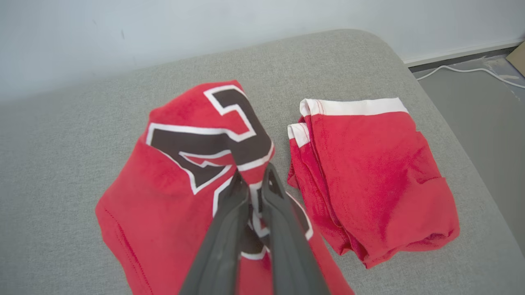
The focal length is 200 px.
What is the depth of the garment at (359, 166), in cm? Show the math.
Physical size ~ 14.9 cm
Edge pixels: (328, 100), (400, 250)
Size in pixels = sqrt((400 - 328)**2 + (250 - 100)**2) = 166 px
Distance = focal length * physical size / size in pixels = 200 * 14.9 / 166 = 18.0 cm
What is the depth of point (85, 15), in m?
0.340
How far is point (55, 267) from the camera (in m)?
0.202
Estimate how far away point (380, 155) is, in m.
0.204
